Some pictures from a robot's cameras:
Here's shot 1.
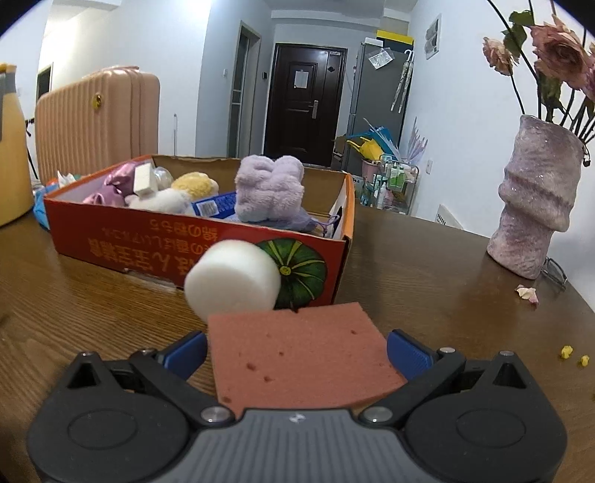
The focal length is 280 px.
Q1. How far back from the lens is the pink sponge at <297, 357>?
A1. about 135 mm

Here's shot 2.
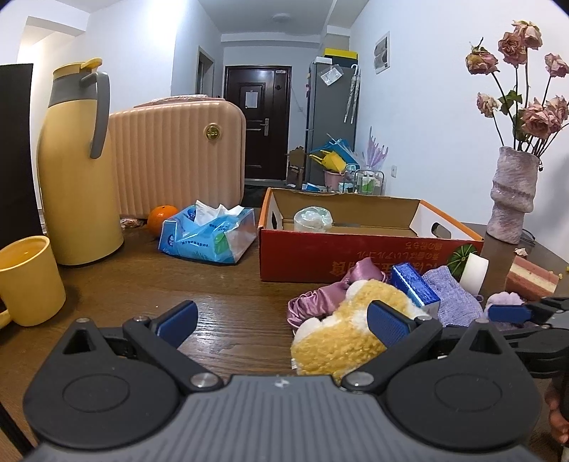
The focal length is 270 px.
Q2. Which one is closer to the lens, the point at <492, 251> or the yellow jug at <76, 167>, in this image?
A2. the yellow jug at <76, 167>

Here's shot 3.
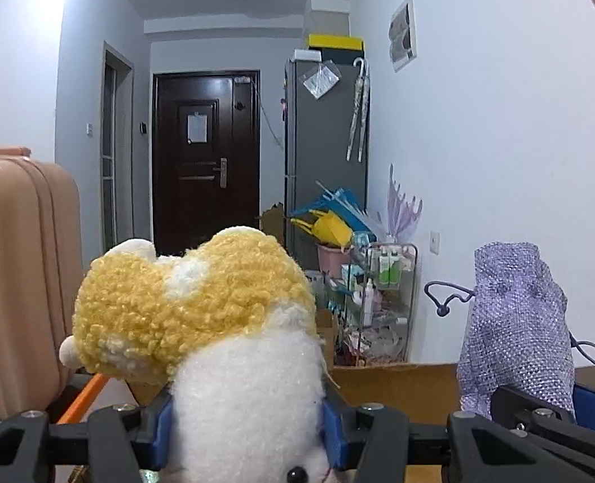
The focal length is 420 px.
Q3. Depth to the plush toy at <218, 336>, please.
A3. about 124 mm

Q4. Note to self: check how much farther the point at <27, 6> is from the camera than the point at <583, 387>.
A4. about 1889 mm

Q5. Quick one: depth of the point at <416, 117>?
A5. about 1930 mm

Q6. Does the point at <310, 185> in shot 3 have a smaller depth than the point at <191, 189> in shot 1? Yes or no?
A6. no

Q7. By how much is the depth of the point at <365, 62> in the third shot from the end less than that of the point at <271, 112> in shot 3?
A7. 2255 mm

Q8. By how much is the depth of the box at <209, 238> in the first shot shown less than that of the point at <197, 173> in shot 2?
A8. 273 mm

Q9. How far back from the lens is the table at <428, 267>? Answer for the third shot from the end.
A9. about 310 mm

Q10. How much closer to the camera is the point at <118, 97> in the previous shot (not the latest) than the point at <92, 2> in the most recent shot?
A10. 360 mm

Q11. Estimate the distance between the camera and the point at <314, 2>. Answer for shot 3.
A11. about 3302 mm

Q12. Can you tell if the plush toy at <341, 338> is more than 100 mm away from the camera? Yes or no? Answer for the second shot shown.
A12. yes

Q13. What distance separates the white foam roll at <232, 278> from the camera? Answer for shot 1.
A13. about 161 mm

